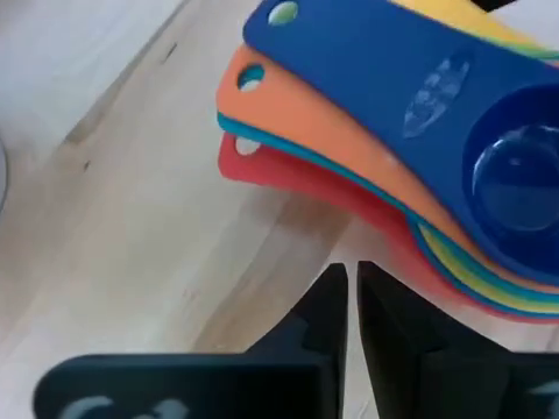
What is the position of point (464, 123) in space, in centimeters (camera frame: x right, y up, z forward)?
(4.7, 2.2, 9.2)

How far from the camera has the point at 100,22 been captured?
0.649ft

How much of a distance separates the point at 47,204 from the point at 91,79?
6.3 cm

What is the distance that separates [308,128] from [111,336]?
4.79 inches

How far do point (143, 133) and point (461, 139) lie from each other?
0.14 metres

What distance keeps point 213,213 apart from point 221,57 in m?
0.08

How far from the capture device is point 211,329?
0.16 metres

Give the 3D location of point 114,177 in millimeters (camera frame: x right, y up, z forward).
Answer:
(-74, 14, 178)

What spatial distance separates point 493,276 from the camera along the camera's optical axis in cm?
9.1

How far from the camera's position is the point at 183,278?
165mm

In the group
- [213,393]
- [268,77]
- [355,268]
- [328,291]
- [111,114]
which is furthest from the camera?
[111,114]

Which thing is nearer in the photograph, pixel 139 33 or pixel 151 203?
pixel 151 203

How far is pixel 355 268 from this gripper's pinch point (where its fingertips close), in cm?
5.4

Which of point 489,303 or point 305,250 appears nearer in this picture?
point 489,303

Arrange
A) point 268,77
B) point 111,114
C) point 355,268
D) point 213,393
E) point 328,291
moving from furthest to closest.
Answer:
point 111,114, point 355,268, point 268,77, point 328,291, point 213,393

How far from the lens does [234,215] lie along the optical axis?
0.17 m

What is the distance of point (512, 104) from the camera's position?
0.09 meters

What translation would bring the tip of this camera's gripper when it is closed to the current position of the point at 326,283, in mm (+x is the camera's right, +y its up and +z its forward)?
(-10, 3, -20)

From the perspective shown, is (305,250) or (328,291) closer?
(328,291)

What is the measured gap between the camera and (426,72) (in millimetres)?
97

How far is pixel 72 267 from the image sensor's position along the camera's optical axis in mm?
170

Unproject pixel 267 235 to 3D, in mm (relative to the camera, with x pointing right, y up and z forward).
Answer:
(-5, -12, 167)

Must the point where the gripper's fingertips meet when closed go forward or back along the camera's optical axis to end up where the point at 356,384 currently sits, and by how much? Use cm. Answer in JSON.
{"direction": "forward", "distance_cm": 4.2}

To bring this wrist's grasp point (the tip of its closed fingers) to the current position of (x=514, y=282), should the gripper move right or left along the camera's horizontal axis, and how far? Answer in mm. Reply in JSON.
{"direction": "right", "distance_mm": 38}

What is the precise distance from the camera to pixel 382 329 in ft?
0.25

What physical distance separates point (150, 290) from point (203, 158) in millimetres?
62

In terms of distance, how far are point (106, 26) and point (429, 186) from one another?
0.602ft
